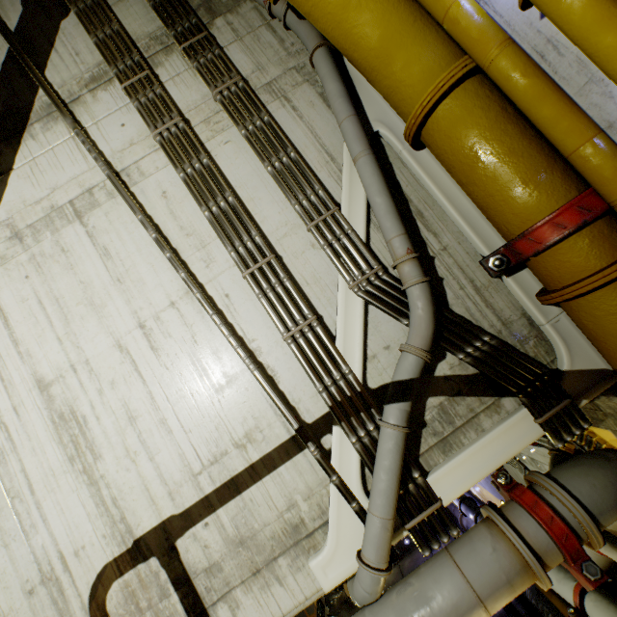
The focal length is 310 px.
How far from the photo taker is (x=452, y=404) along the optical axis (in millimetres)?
3248

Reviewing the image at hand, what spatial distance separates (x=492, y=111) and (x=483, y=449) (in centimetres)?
320

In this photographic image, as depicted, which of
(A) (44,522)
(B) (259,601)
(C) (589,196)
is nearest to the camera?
(C) (589,196)

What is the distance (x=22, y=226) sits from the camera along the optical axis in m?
3.81

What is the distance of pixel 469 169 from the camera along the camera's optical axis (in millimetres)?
2979

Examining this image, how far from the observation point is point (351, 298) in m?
3.39

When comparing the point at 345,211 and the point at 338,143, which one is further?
the point at 338,143

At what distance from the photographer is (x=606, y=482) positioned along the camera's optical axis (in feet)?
8.59

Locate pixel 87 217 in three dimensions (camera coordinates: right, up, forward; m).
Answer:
(-2.72, 1.12, 3.80)

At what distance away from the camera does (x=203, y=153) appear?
12.2 feet

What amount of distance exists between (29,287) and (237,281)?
2.50 meters

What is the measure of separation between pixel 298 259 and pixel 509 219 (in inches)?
84.4

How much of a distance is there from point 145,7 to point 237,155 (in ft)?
9.00

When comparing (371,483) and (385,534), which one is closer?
(385,534)

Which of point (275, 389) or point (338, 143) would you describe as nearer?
point (275, 389)

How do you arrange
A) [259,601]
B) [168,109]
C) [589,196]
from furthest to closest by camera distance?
1. [168,109]
2. [259,601]
3. [589,196]

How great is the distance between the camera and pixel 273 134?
3.79 metres

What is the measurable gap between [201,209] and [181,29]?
2584 millimetres

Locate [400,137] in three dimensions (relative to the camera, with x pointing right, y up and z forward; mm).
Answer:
(1106, 2055, 3705)

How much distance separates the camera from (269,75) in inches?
159

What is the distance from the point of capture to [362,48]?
312 cm

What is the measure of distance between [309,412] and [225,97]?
13.0ft

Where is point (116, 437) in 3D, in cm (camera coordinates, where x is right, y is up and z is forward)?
(-208, -139, 333)
